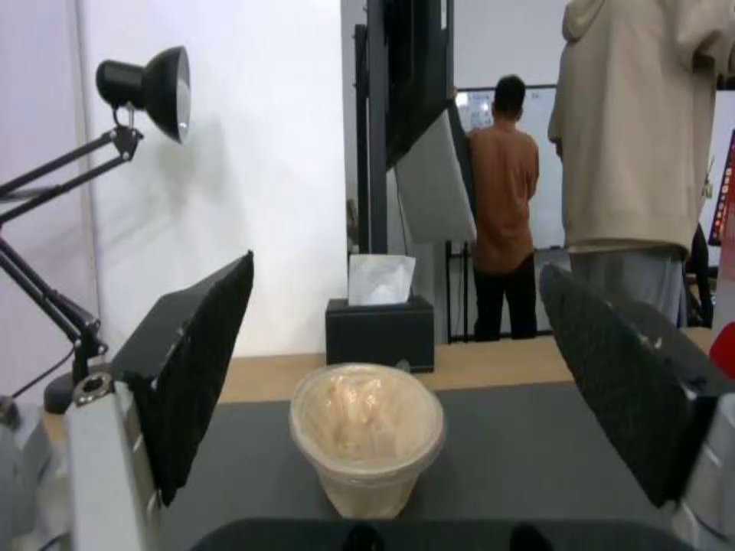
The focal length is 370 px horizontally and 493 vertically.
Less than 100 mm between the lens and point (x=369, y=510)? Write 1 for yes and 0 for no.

0

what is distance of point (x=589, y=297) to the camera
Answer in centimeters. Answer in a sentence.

From where the picture was taken, point (x=589, y=297) is about 10.7 cm away.

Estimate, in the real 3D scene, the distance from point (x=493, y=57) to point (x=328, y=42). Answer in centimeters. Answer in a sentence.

In the real scene, point (x=493, y=57) and point (x=328, y=42) are separated by 256.5 cm, point to point.

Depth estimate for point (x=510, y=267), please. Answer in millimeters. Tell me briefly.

Point (x=510, y=267) appears at a camera distance of 2459 mm.

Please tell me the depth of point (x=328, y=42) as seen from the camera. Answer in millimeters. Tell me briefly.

From the lens, point (x=328, y=42) is about 811 mm away.

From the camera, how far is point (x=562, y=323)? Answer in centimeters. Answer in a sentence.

The estimated depth of point (x=562, y=323) from the camera is 12.1 cm.

